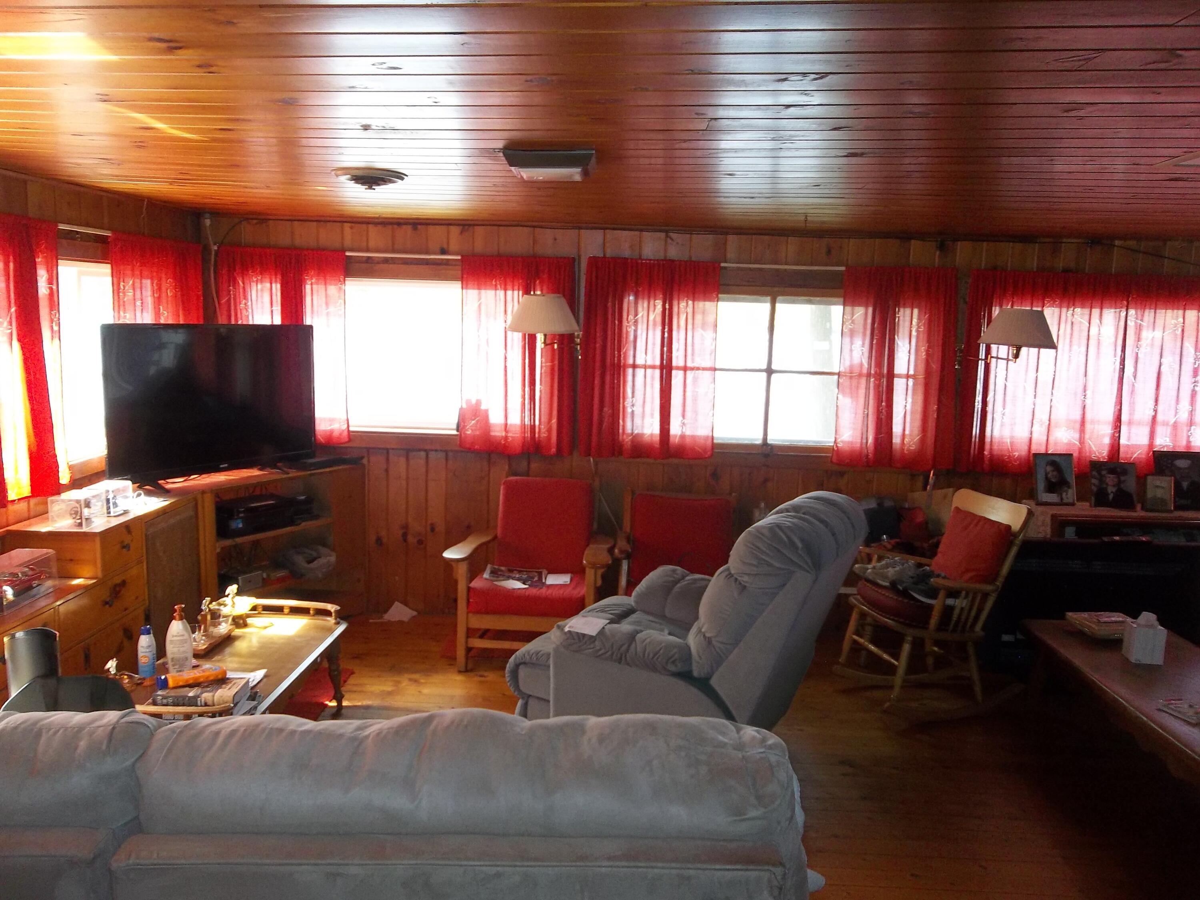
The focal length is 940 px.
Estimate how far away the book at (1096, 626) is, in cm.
390.1
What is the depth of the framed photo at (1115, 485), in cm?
477.7
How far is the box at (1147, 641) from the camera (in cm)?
341.4
